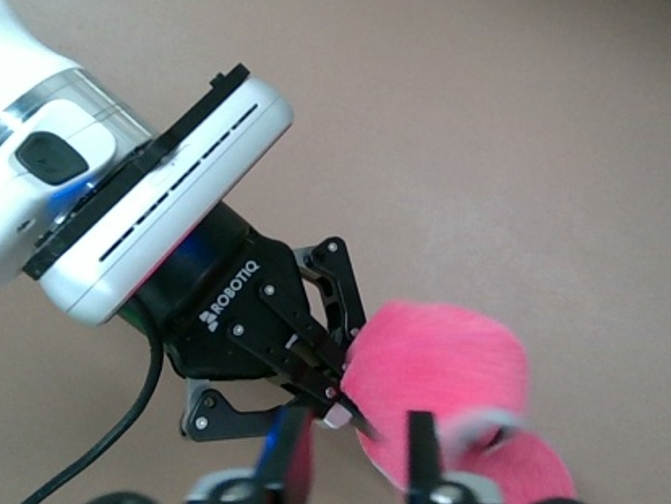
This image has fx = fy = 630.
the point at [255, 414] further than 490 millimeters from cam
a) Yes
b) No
b

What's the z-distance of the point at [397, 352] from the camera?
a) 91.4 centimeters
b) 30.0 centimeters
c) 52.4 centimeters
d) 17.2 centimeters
b

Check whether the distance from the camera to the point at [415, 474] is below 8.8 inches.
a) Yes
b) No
a

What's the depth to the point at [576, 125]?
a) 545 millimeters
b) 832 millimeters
a

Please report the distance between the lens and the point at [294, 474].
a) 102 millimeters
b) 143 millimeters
b

